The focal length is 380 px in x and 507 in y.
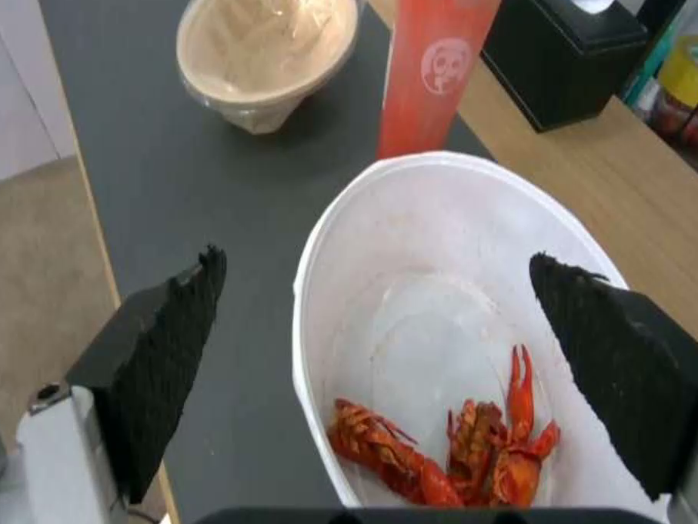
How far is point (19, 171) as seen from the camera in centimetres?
123.2

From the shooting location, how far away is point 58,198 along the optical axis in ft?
3.951

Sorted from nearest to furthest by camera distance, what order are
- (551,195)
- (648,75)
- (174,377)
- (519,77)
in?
(174,377), (551,195), (519,77), (648,75)

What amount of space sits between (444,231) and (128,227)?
0.898 feet

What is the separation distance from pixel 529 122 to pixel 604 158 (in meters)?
0.102

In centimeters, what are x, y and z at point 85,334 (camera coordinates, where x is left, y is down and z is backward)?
(73.4, 15.1, -103.6)

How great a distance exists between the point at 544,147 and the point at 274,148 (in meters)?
0.337

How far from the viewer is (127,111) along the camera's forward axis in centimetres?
38.3

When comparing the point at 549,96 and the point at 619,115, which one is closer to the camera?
the point at 549,96

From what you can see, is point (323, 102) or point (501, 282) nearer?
point (501, 282)

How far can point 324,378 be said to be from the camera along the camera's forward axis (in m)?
0.290

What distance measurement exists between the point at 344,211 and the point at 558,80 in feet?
1.139

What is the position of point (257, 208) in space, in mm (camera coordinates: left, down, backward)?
(87, -38, -354)

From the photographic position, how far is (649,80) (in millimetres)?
721

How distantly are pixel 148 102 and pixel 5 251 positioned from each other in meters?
1.079

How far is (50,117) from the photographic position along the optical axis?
1193 millimetres

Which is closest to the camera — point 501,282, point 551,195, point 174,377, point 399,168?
point 174,377

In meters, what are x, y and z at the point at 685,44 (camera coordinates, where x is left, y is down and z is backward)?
(-0.623, -0.303, -0.682)

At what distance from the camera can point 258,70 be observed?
1.358 ft

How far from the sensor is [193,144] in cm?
37.6

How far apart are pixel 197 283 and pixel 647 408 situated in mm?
113

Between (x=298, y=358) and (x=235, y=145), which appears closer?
(x=298, y=358)

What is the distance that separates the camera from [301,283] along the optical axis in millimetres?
220
